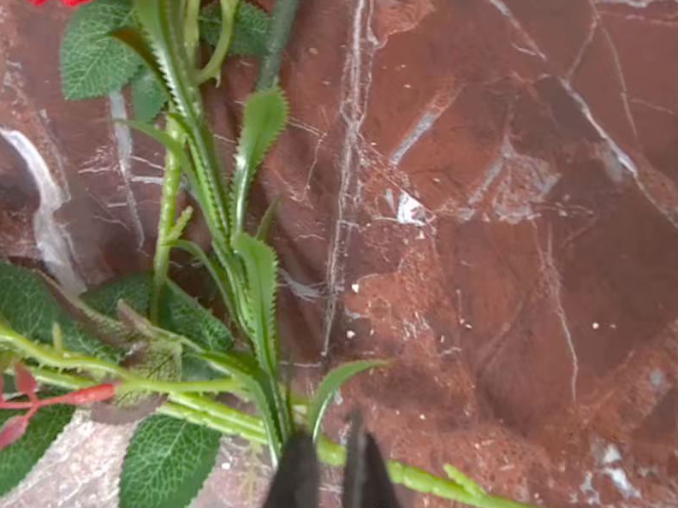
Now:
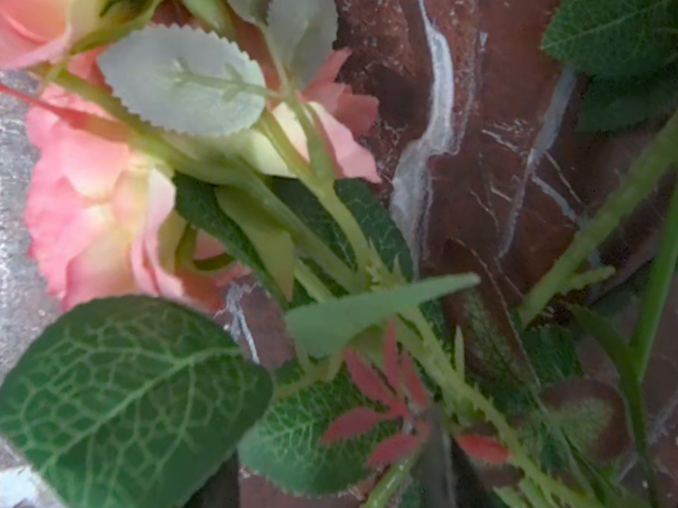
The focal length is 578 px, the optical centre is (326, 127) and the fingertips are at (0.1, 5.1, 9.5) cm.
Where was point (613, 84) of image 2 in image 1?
[137, 84]
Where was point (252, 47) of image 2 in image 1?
out of view
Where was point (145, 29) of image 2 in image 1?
out of view
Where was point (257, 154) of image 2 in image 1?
out of view
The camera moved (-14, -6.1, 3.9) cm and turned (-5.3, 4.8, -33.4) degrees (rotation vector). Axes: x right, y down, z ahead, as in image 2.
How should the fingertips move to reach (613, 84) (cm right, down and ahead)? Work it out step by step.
Same point in image 1: (137, 84)
Lens distortion: small
With the camera's turn undone = (137, 84) rotated by (5.3, -4.8, 33.4) degrees = (154, -86)
Shift in x = 154 − 613 = -459 px
Pixels from centre = 154 − 326 = -172 px
Depth = (focal length × move right − pixels from centre × move ahead) ÷ shift = (578 × (-14) − (-172) × 3.9) ÷ (-459) = (-8092 − (-670.8)) ÷ (-459) = -7421.2 ÷ (-459) = 16.2 cm
Right of the camera = (x − centre x) × depth ÷ focal length = (613 − 326) × 16.2 ÷ 578 = 8.0 cm
Down from the camera = (y − centre y) × depth ÷ focal length = (84 − 127) × 16.2 ÷ 578 = -1.2 cm
From the fingertips = (right, down, depth) − fingertips = (8.0, -1.2, 16.2) − (0.1, 5.1, 9.5) = (7.9, -6.3, 6.7) cm
Between the fingers? no
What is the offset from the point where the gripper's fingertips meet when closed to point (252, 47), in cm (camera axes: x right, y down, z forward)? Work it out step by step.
Same point in image 1: out of view, so can't triangulate
Depth ≈ 11.1 cm
Right of the camera = (x − centre x) × depth ÷ focal length = (252 − 326) × 11.1 ÷ 578 = -1.4 cm
Down from the camera = (y − centre y) × depth ÷ focal length = (47 − 127) × 11.1 ÷ 578 = -1.5 cm
From the fingertips = (right, down, depth) − fingertips = (-1.4, -1.5, 11.1) − (0.1, 5.1, 9.5) = (-1.5, -6.6, 1.6) cm
Between the fingers? no
